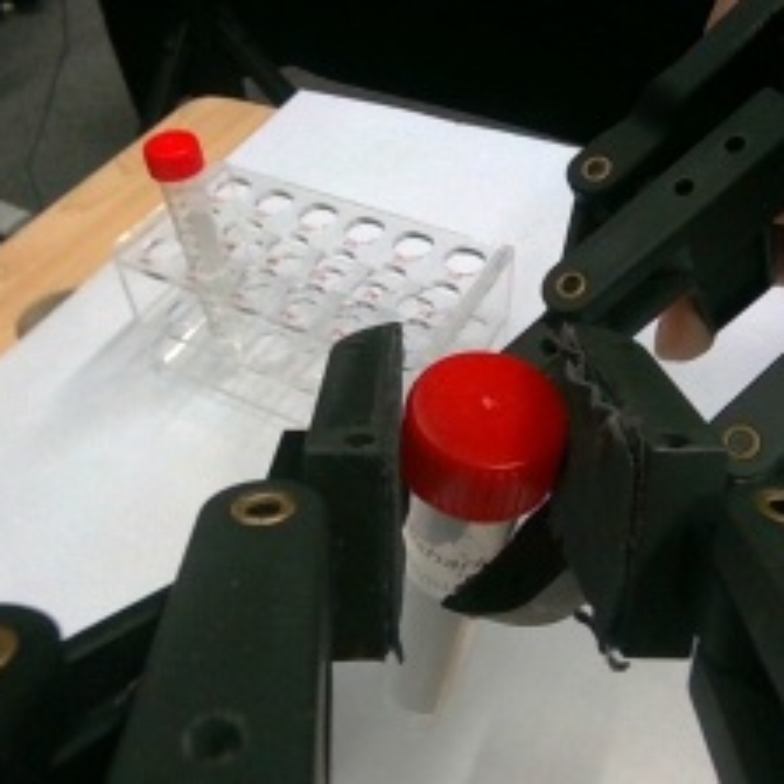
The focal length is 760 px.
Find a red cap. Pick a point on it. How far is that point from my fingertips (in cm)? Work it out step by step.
Where the fingertips would meet: at (474, 415), depth ≈ 11.4 cm
Red cap: at (484, 407), depth ≈ 9.1 cm
Forward = object depth - fingertip depth = 9.1 - 11.4 = -2.3 cm
Right of the fingertips ≈ -0.1 cm
Down from the fingertips ≈ -0.2 cm
Distance = sqrt(forward^2 + right^2 + down^2) = sqrt((-2.3)^2 + (-0.1)^2 + (-0.2)^2) = 2.3 cm
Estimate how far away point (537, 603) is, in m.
0.116
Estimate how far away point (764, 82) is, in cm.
13.1
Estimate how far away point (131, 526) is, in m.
0.316
